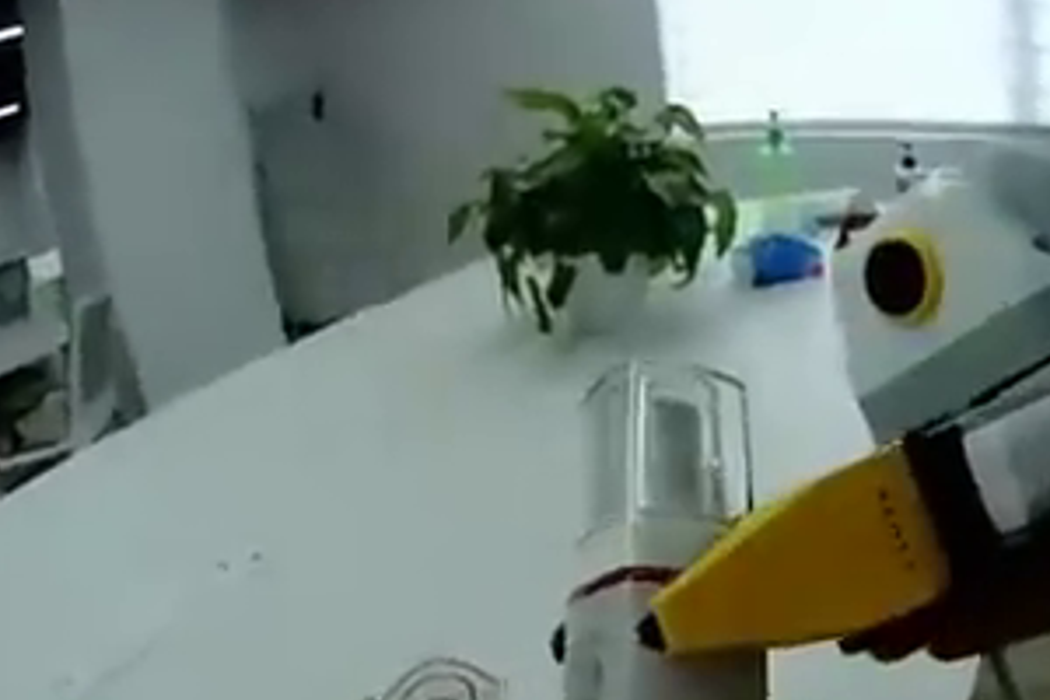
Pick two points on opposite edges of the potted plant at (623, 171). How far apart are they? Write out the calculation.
Actual span ≈ 35.1 cm
Opposite edges: (487, 246), (699, 131)
Span in the image = √((699 − 487)² + (246 − 131)²) = 241 px
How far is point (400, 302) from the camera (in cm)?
139.4
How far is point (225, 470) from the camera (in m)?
0.810
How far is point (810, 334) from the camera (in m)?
0.983
